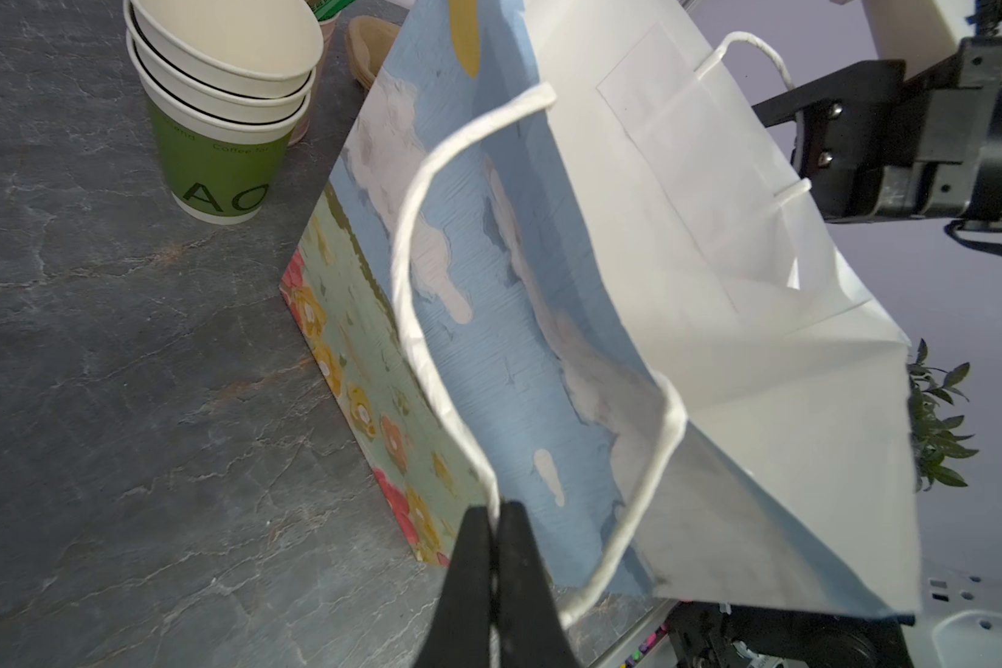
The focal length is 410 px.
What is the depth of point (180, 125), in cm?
22.3
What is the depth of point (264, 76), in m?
0.203
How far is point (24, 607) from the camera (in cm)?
18.9
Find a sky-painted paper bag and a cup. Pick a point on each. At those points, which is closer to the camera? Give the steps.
Sky-painted paper bag: pixel (728, 296), depth ≈ 19.7 cm
Cup: pixel (225, 20), depth ≈ 24.3 cm
Depths: 19.7 < 24.3
Answer: sky-painted paper bag
